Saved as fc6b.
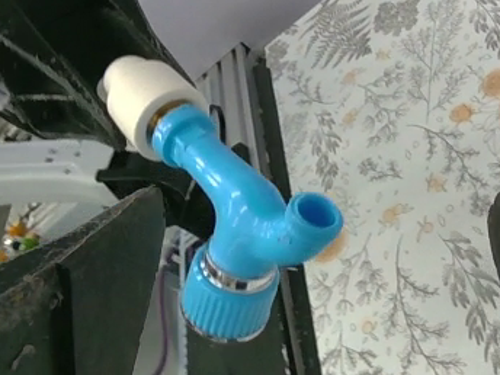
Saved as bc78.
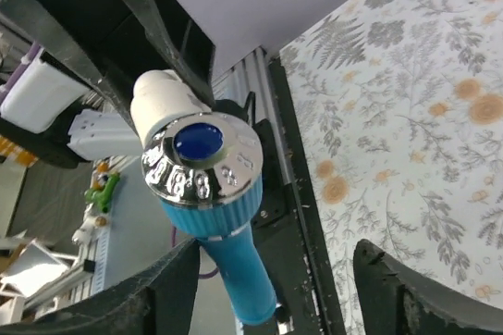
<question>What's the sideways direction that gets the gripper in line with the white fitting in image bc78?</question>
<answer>Left.</answer>
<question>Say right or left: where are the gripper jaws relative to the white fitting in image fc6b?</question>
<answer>Right.</answer>
